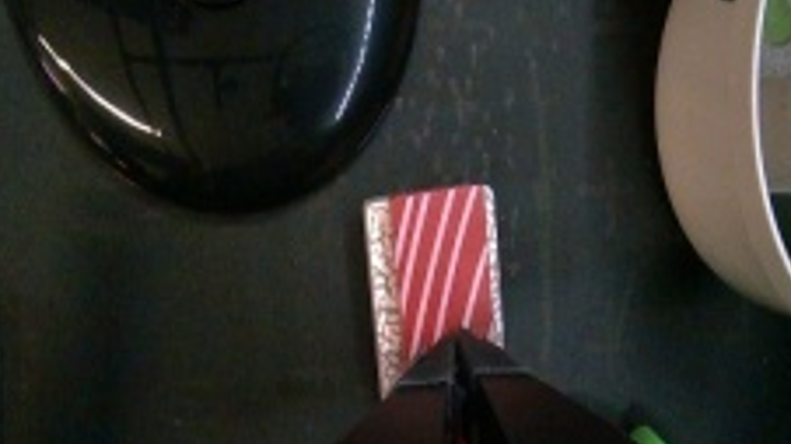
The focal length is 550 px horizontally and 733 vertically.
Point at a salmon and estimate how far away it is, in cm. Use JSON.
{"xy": [442, 284], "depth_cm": 14.8}
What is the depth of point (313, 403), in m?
0.164
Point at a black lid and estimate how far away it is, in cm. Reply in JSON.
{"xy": [208, 19], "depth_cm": 13.7}
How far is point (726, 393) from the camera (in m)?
0.185
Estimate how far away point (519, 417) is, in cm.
9.7
